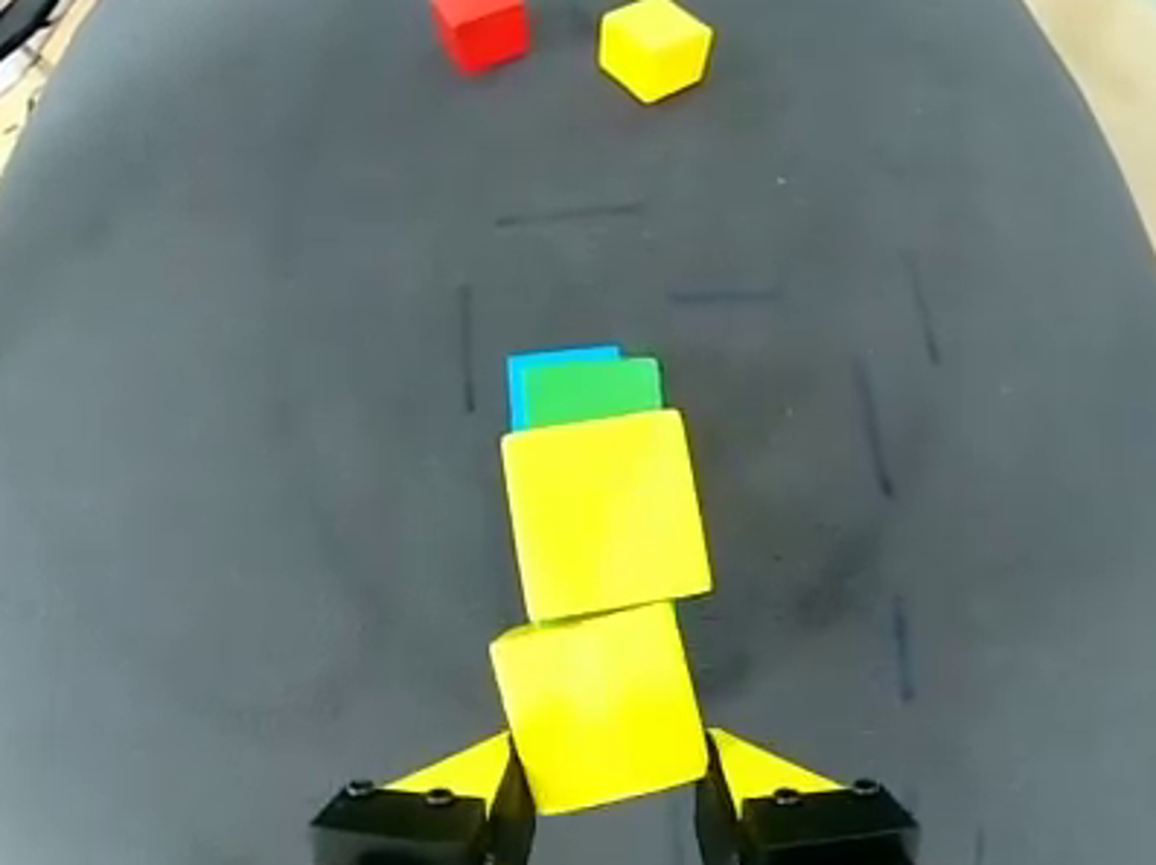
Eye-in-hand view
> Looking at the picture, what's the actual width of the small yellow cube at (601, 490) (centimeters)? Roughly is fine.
3 cm
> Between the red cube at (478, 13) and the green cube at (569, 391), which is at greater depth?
the red cube
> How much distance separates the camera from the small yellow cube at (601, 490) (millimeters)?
97 mm
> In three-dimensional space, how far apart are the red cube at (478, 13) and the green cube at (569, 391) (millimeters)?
179 mm
